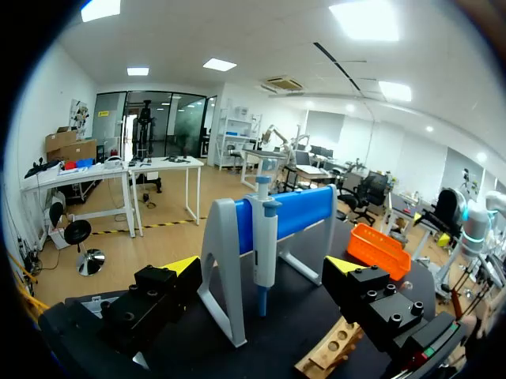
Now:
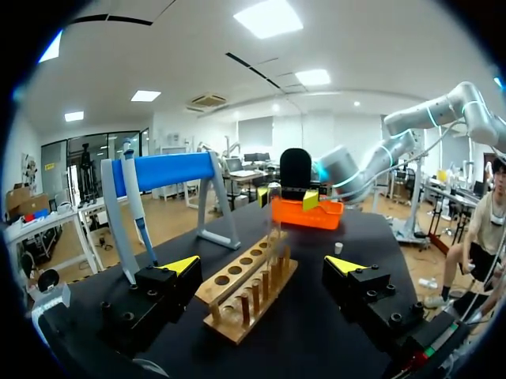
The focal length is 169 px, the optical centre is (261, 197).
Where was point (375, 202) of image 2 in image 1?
[424, 239]
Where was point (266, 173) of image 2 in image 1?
[330, 175]
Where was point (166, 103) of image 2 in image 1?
[240, 76]
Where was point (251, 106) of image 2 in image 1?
[326, 100]
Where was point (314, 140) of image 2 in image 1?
[380, 151]
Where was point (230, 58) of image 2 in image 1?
[317, 48]
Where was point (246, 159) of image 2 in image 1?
[310, 151]
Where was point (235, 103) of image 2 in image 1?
[310, 92]
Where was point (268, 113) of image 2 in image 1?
[341, 111]
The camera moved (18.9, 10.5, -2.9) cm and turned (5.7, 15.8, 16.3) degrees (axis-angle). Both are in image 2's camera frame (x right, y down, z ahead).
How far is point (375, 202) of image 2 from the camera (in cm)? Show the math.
Match in image 1: (424, 239)
Lens distortion: too large to triangulate
Depth ~ 164.8 cm
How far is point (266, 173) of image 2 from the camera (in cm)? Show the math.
Match in image 1: (330, 175)
Lens distortion: small
With the camera's turn undone = (330, 175) rotated by (-5.7, -15.8, -16.3) degrees = (274, 182)
Shift in y = 182 - 173 = 9 px, too small to triangulate
Depth ~ 263.0 cm
